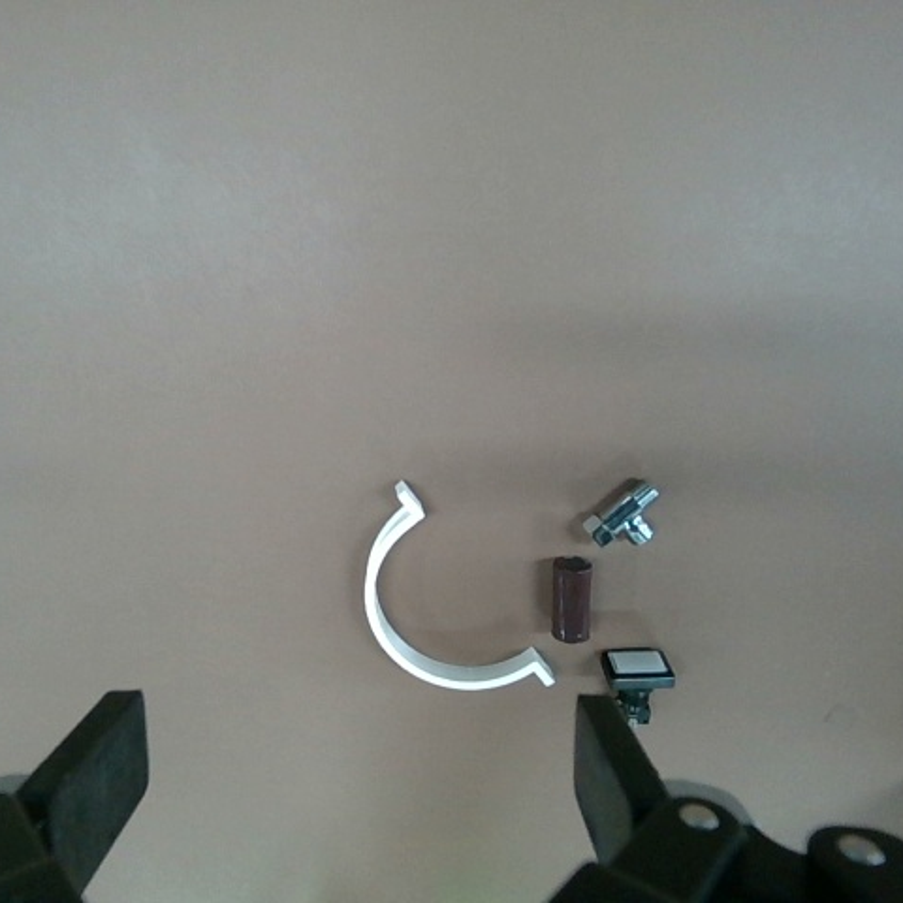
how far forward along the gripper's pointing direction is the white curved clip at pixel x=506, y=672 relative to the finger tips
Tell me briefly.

Still 399 millimeters.

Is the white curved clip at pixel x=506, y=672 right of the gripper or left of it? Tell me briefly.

The white curved clip at pixel x=506, y=672? right.

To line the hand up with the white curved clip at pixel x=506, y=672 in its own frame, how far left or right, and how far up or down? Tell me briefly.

You'd move 89 millimeters right and 141 millimeters down.

